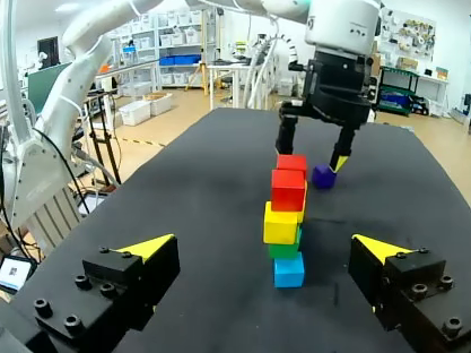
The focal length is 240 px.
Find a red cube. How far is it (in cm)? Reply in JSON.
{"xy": [286, 182], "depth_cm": 21.6}
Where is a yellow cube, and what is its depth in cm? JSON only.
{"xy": [279, 224], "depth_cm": 21.1}
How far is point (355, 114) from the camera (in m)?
0.28
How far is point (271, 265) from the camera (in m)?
0.26
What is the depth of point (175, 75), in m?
4.42
